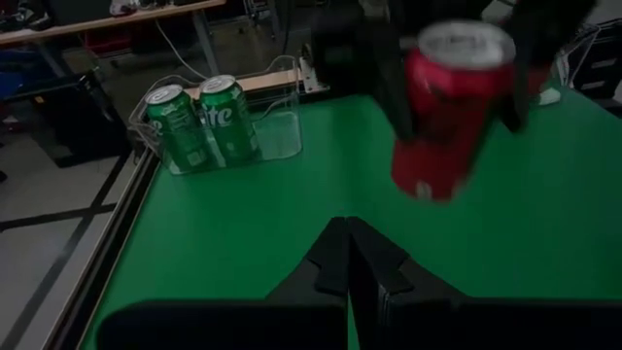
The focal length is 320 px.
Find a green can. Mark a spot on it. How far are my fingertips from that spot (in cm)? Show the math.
Where the fingertips would meet: pixel (342, 233), depth ≈ 11.0 cm
Green can: pixel (224, 97), depth ≈ 44.1 cm
Forward = object depth - fingertip depth = 44.1 - 11.0 = 33.1 cm
Right of the fingertips ≈ -13.5 cm
Down from the fingertips ≈ -13.2 cm
Total distance = √(forward² + right² + down²) = √(33.1² + (-13.5)² + (-13.2)²) = 38.1 cm
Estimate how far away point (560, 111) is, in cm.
49.7
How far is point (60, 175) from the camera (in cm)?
215.8
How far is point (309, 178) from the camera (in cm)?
46.7
